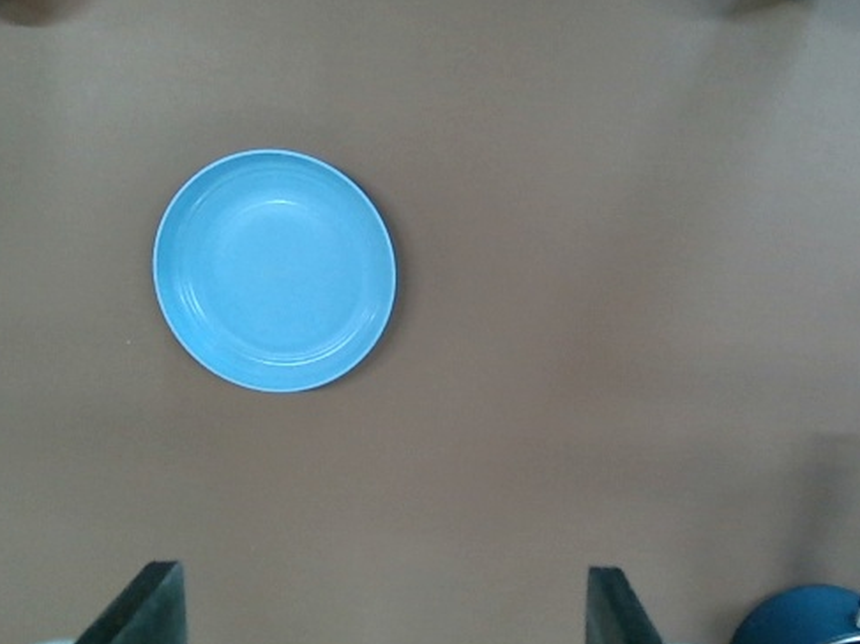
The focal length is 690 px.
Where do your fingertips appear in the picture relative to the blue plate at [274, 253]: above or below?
below
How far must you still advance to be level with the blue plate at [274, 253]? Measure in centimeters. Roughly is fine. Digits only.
42
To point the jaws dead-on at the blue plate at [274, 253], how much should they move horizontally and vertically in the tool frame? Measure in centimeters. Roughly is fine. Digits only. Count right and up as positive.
[-12, 8]
